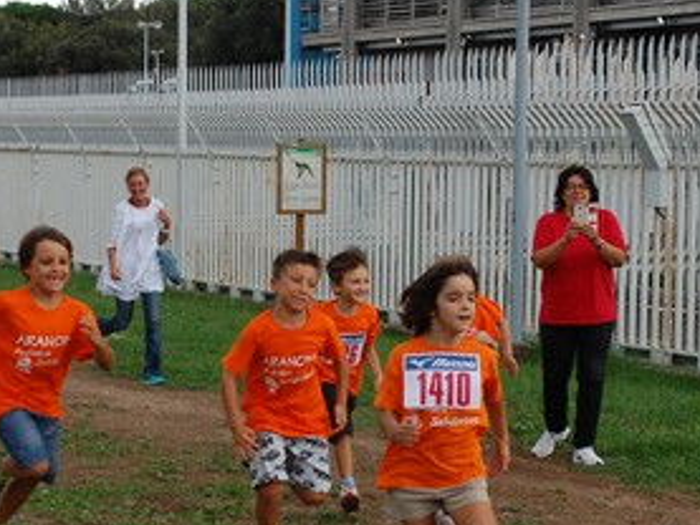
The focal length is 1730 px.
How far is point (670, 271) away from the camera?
15.8 m

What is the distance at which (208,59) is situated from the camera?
2914 inches

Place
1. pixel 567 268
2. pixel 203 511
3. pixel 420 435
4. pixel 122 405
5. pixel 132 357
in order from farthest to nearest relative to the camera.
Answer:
pixel 132 357 → pixel 122 405 → pixel 567 268 → pixel 203 511 → pixel 420 435

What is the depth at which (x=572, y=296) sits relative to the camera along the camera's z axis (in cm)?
1138

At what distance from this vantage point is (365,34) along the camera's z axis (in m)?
49.3

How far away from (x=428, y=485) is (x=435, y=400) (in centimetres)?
33

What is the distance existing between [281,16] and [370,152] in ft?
167

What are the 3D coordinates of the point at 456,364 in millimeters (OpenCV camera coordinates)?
(412, 398, 6726)

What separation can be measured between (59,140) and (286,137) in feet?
23.8

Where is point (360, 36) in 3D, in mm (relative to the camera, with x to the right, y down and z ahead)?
(282, -6420, 49530)

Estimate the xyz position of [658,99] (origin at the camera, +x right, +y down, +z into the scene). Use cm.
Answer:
(282, -149, 1598)

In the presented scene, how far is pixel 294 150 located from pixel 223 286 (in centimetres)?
832

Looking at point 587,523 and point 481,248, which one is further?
point 481,248

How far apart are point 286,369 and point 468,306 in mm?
1543

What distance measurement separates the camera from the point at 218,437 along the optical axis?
12.2 metres

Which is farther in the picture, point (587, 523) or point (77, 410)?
point (77, 410)

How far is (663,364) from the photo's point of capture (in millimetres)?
16036

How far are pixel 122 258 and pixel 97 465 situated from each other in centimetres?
414

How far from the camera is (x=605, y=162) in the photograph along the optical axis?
54.5 ft

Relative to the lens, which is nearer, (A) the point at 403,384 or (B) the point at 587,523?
(A) the point at 403,384

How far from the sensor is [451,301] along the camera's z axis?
6.68m

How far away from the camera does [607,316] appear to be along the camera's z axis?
11365 millimetres

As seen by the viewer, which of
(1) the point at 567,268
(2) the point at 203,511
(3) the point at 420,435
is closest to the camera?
(3) the point at 420,435
